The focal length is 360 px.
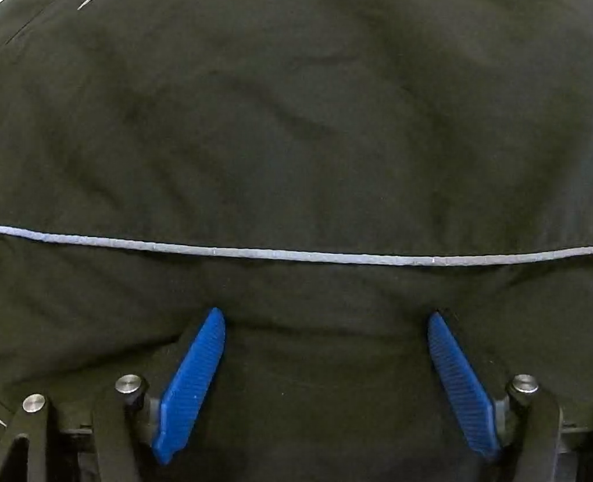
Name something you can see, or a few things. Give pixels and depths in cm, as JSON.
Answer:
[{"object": "black jacket", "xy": [317, 123], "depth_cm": 12.9}]

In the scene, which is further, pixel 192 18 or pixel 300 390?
pixel 192 18

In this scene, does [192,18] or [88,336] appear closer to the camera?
[88,336]

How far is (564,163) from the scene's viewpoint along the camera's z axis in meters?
0.122

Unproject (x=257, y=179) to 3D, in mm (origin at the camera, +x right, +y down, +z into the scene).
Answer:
(-14, -22, 127)

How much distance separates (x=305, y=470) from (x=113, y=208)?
12.2cm

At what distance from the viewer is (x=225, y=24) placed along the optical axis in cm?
14.0

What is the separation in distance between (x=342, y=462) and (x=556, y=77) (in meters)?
0.193

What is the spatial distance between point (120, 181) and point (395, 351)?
0.398 ft

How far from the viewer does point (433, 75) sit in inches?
5.15

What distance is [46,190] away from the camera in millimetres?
126

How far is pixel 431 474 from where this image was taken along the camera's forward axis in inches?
4.22

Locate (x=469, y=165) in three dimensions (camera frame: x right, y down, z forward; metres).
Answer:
(0.069, -0.030, 0.129)

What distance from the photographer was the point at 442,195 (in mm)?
128

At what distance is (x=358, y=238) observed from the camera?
0.124 meters

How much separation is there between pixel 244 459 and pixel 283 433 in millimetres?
18

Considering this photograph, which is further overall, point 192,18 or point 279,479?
point 192,18

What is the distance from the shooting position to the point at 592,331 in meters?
0.114
